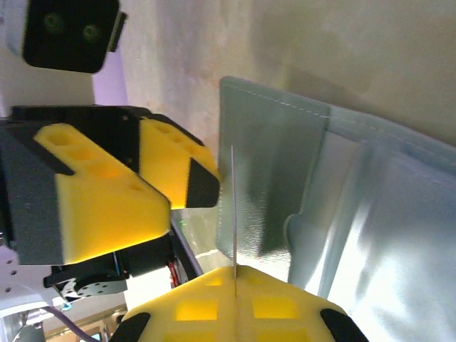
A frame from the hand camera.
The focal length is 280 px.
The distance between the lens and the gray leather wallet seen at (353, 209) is 9 centimetres.
